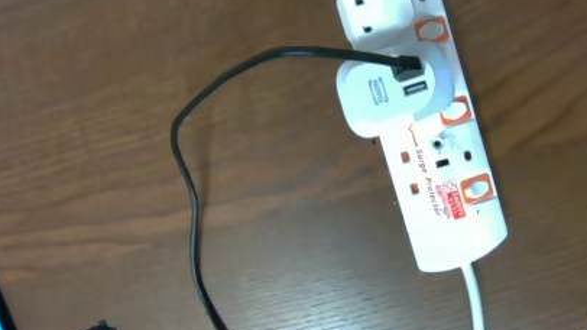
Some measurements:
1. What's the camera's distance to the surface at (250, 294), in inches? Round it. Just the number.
14
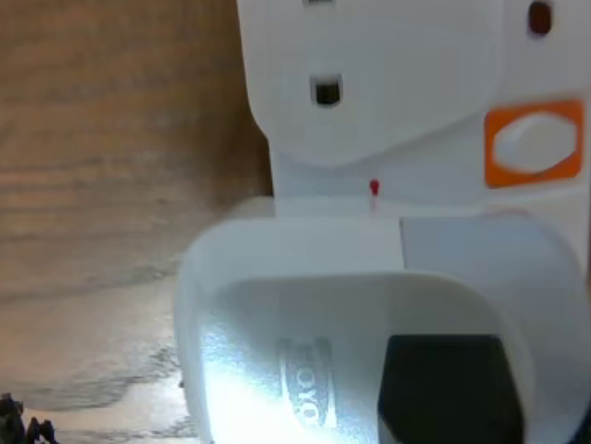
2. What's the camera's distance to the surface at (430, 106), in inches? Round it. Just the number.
4
